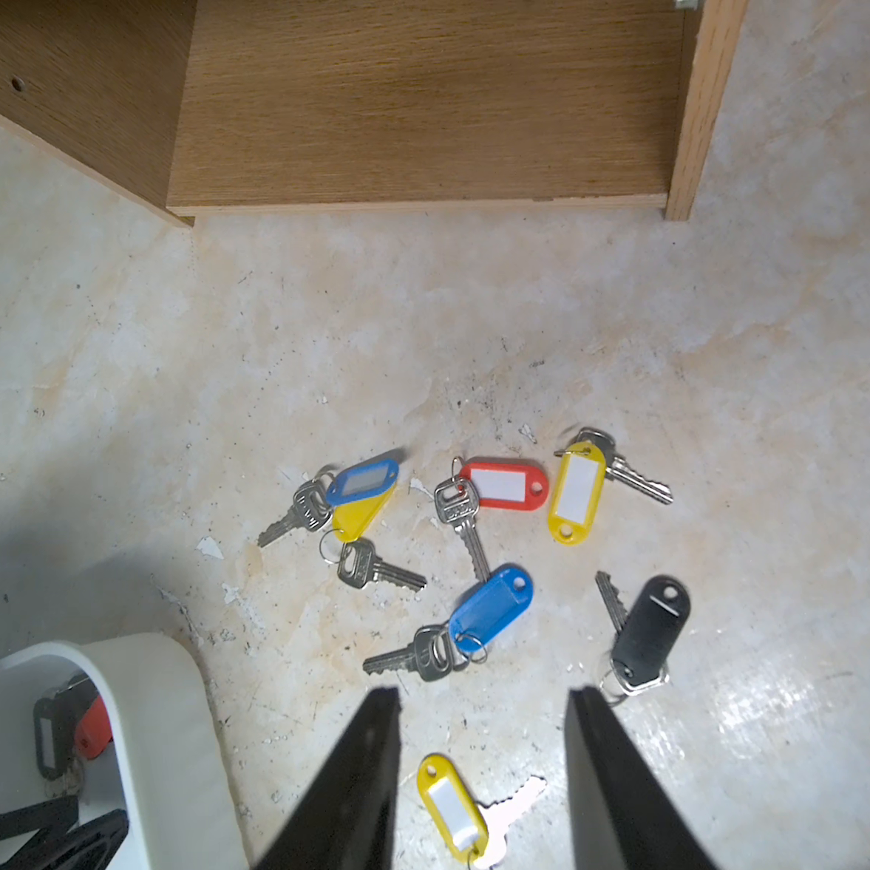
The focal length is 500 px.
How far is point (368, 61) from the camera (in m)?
0.283
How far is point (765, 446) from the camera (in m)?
0.232
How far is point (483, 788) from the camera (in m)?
0.252
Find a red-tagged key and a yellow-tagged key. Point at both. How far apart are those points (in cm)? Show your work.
Red-tagged key: pixel (512, 485), depth ≈ 25.9 cm
Yellow-tagged key: pixel (581, 469), depth ≈ 24.7 cm
Offset across the image ≈ 3.4 cm
Depth offset = 25.9 − 24.7 = 1.2 cm
Straight-line distance = √(offset across the image² + depth offset²) = √(3.4² + 1.2²) = 3.6 cm
